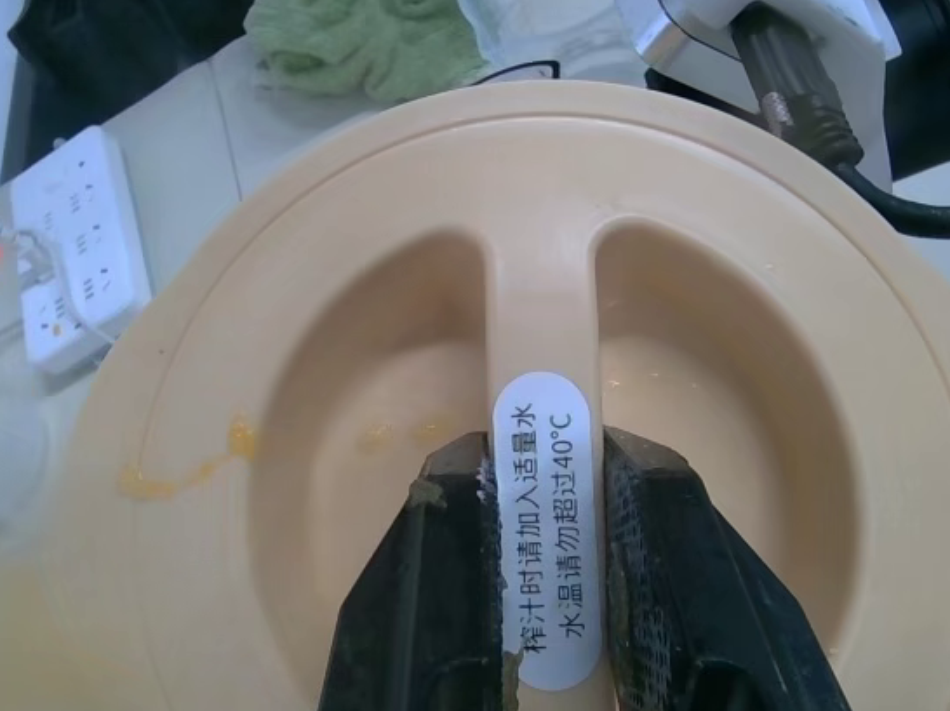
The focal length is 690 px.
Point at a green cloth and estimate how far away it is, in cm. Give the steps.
Location: (390, 39)
Opposite edges: (253, 40), (474, 40)
Span in the image = 474 - 253 = 221 px
Real span ≈ 14.6 cm
Depth = focal length × real span / span in the image = 690 × 14.6 / 221 = 45.6 cm
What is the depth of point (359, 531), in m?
0.114
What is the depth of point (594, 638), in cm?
8.6
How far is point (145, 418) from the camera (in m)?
0.103
